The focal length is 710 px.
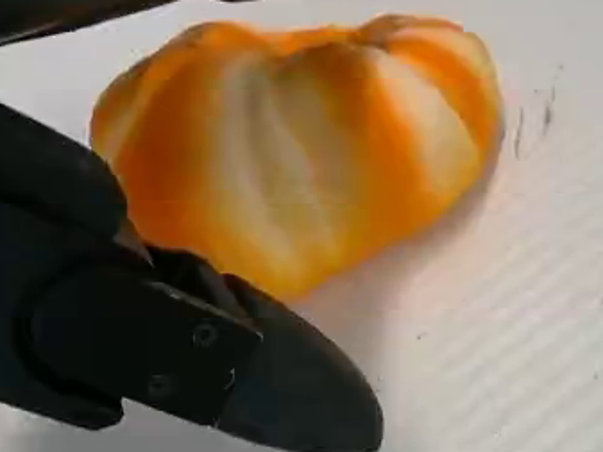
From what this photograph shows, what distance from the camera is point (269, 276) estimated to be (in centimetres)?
16.6

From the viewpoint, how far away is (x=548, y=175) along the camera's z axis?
0.193 metres

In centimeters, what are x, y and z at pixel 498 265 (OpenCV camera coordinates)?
(4.8, 0.9, 18.0)

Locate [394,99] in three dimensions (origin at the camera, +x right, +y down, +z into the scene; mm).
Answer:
(21, -30, 164)

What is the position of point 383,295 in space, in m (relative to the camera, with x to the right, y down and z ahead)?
(0.020, 0.017, 0.183)

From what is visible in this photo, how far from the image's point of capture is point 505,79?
0.730 feet

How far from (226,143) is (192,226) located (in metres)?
0.020

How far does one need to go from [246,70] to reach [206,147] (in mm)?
22

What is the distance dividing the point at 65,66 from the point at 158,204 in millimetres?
184

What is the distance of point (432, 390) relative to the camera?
0.539 feet

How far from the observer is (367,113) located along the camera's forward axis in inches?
6.40

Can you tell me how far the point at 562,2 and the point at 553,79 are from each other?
0.135 feet

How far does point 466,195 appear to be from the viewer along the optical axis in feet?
0.642

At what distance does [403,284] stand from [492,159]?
4.7 cm

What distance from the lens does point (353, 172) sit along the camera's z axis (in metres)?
0.165

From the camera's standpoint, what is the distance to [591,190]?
186mm

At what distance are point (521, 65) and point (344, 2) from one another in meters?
0.081

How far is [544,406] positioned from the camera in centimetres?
15.5
